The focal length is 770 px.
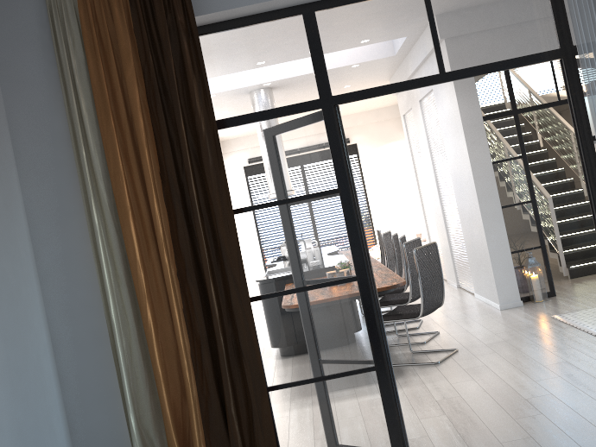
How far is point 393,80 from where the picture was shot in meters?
4.38

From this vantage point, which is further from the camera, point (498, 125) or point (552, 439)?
point (498, 125)

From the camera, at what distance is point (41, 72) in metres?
4.16

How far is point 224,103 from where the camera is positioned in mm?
4383

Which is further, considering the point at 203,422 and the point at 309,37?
the point at 309,37

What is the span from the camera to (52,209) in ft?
13.7

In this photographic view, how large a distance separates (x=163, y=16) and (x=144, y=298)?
151cm

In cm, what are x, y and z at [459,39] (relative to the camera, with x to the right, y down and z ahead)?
(92, -105, 437)

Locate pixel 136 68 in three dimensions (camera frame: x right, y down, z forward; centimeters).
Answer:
(-88, -84, 412)

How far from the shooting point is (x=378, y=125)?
1689 centimetres

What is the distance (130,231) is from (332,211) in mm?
1141

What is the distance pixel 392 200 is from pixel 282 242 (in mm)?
12729

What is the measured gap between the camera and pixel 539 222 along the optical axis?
8.74 metres

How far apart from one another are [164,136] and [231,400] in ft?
4.73

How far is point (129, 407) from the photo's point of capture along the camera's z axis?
4059 mm

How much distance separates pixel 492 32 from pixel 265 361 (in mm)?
2285

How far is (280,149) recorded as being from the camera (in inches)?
173

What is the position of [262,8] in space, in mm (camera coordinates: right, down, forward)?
(-202, -1212, 4268)

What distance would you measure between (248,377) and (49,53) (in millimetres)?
2073

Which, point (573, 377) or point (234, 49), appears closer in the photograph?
point (234, 49)

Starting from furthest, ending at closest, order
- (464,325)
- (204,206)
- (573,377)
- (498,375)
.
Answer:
(464,325) > (498,375) > (573,377) > (204,206)

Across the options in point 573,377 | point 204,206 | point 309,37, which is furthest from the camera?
point 573,377

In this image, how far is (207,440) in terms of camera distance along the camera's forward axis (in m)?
4.09
